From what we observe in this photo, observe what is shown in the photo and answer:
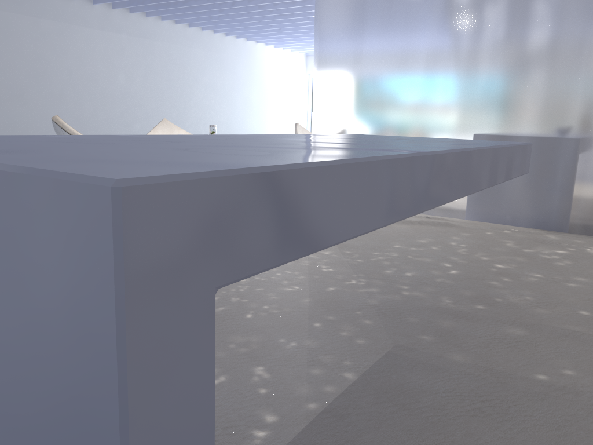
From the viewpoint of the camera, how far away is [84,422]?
0.25m

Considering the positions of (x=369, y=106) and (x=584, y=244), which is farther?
(x=369, y=106)

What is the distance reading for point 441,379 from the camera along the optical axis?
77cm

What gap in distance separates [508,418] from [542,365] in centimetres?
20

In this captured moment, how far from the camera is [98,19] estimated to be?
816cm

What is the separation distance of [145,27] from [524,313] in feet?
30.1

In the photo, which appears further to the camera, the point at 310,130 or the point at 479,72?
the point at 310,130

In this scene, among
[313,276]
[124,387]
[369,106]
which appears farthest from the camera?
[369,106]

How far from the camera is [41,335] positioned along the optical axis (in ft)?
0.87

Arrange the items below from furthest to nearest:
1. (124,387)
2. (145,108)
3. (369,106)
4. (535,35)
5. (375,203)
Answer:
(145,108) → (369,106) → (535,35) → (375,203) → (124,387)

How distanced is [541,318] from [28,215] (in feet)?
3.33

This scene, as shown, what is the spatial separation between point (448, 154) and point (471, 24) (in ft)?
5.90

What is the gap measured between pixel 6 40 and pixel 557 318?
7957 mm

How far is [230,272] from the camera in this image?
29cm

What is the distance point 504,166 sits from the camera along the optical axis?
2.87 ft

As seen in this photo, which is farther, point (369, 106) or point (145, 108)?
point (145, 108)

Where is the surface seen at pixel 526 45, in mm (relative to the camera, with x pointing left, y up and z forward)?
(-920, 707, 2054)

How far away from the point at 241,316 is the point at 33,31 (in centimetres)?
786

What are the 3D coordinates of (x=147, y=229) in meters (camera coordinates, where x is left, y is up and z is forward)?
(0.07, 0.00, 0.23)

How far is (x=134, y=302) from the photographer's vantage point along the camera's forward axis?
23cm

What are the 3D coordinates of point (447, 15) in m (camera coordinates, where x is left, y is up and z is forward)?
(-0.65, 0.89, 2.20)

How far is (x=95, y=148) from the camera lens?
0.41 m

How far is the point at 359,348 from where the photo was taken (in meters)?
0.87
